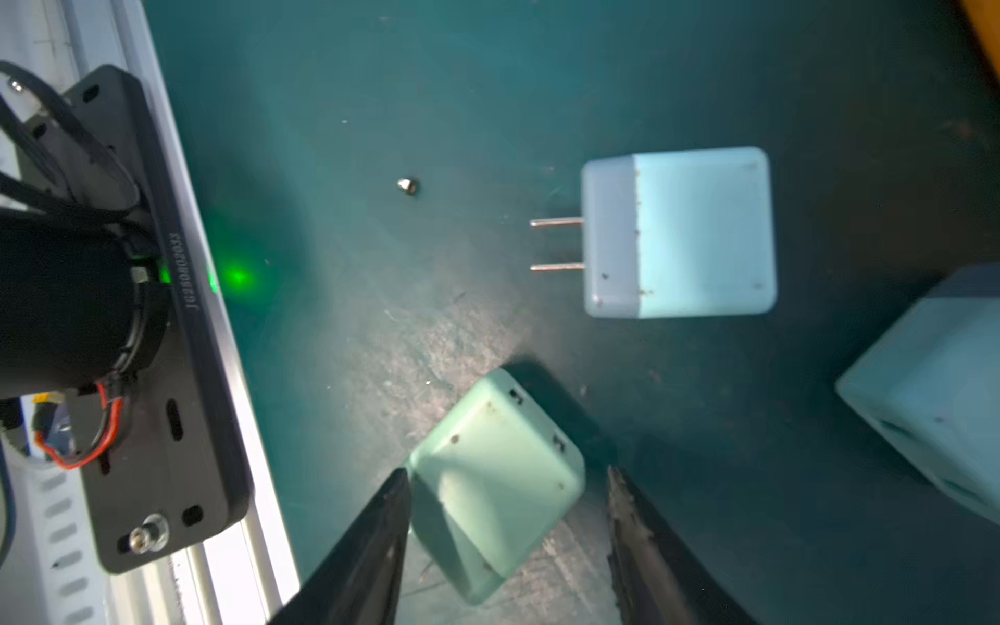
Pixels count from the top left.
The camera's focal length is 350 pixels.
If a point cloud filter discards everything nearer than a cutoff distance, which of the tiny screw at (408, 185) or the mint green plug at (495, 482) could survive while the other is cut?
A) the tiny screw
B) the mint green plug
A) the tiny screw
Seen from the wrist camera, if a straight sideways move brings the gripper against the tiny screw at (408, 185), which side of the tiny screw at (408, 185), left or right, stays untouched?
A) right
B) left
B) left
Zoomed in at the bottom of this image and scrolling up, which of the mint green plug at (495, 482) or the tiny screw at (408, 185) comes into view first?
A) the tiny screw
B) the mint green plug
B) the mint green plug
